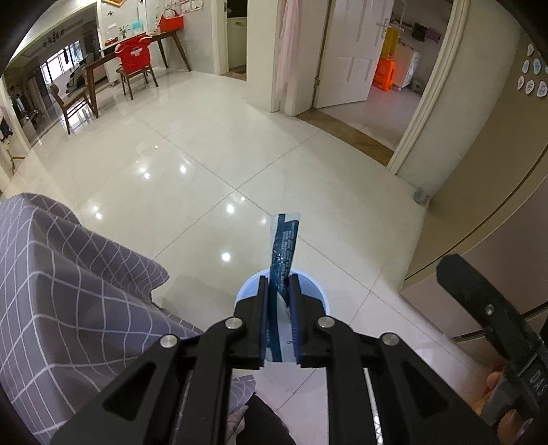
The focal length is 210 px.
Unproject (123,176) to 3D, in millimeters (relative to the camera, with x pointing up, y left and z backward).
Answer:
(324, 949, -1033)

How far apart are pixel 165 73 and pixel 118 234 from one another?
2.82 metres

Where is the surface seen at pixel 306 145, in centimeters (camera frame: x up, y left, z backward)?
(52.0, -18.8, -123.8)

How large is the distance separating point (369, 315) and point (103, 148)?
6.885 feet

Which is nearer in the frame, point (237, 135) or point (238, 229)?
point (238, 229)

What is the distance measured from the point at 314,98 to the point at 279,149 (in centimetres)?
70.8

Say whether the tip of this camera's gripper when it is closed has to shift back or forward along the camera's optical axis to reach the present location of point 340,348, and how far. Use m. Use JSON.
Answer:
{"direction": "back", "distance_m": 0.067}

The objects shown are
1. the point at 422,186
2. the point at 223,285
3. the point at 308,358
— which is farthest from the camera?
the point at 422,186

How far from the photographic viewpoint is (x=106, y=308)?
140 millimetres

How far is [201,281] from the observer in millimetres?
765

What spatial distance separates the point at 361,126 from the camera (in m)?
1.46

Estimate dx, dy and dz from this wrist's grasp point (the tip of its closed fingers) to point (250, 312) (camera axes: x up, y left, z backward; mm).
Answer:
(-3, 12, 40)

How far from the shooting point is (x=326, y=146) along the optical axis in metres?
1.25

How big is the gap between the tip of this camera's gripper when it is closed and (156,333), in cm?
17.6

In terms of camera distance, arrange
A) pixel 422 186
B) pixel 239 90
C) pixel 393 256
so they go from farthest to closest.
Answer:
pixel 239 90, pixel 422 186, pixel 393 256

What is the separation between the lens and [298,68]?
1106mm

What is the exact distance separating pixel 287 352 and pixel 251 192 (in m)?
0.94

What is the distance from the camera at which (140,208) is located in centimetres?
92.0

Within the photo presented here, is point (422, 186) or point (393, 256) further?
point (422, 186)

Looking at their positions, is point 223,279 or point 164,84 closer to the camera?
point 223,279

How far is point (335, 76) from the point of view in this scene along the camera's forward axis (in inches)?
52.43

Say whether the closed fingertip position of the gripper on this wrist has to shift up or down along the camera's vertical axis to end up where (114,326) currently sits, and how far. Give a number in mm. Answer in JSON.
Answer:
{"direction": "down", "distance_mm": 58}

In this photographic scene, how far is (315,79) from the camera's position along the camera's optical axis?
51.25 inches

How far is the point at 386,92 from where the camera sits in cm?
214.0

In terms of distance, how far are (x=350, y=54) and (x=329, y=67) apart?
0.872ft

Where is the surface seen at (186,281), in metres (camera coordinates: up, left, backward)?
(-0.208, 0.354, -0.759)

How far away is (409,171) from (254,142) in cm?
99.7
